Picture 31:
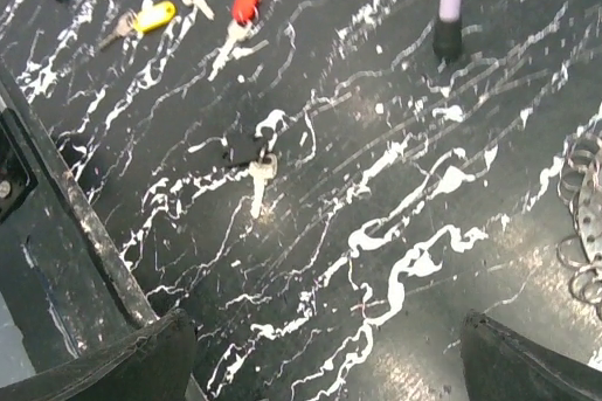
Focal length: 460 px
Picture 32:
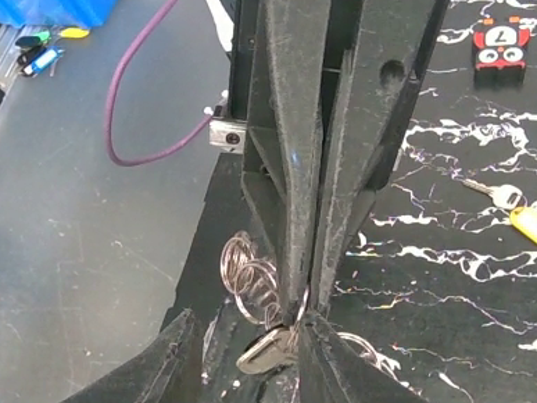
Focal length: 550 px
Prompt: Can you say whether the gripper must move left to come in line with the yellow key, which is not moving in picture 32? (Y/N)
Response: N

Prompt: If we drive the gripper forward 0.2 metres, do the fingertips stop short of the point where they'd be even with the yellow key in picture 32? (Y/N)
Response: Y

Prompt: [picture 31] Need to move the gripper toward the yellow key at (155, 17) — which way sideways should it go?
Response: Left

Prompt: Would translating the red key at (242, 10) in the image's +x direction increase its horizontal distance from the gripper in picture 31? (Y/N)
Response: N

